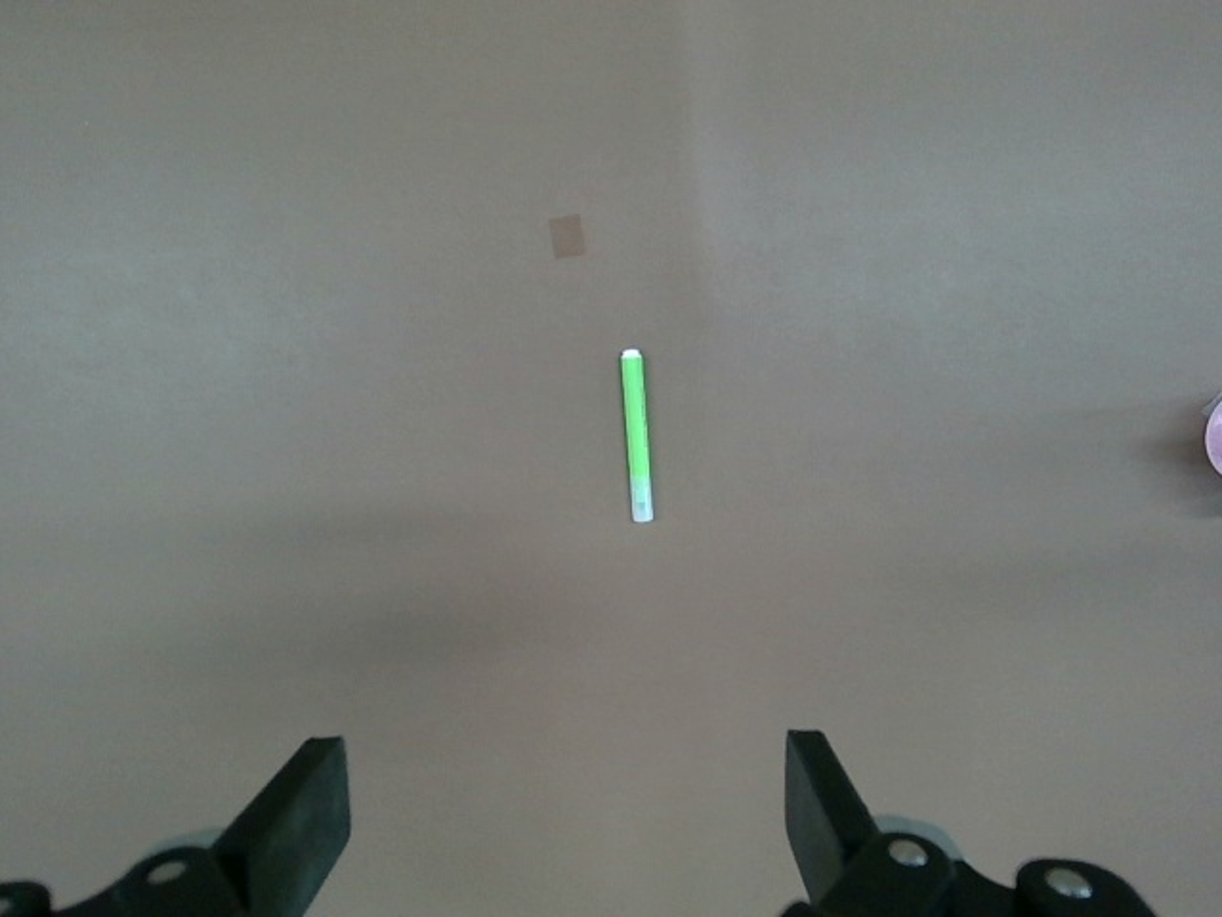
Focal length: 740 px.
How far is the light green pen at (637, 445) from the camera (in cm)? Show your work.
Real size ≈ 13.3 cm
Opposite edges: (631, 350), (643, 522)
Apparent size = √((643 - 631)² + (522 - 350)²) = 172 px
Distance from the camera = focal length × real size / apparent size = 740 × 13.3 / 172 = 57.2 cm
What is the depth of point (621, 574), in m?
0.59
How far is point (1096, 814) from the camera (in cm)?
60.8
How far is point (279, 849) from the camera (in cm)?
12.0
